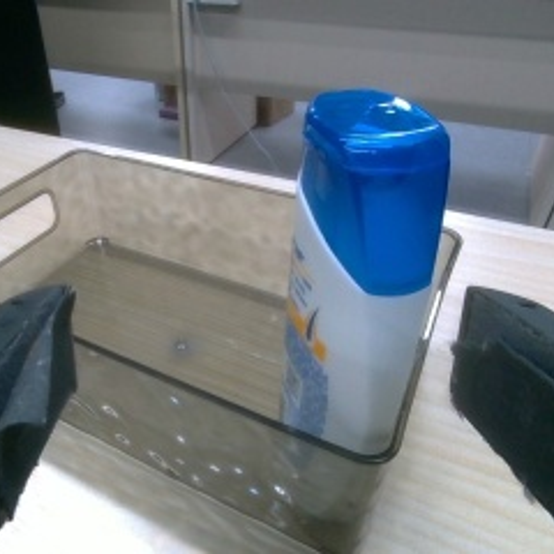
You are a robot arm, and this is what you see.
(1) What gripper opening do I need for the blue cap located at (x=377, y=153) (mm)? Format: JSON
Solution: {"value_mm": 37}
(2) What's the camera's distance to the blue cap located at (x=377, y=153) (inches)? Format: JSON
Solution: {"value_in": 4.7}
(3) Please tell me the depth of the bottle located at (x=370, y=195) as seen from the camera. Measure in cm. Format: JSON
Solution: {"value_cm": 12.2}
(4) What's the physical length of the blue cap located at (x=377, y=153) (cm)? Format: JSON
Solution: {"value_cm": 5.5}
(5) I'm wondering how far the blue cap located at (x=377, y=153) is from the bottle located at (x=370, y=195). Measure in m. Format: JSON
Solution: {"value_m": 0.010}
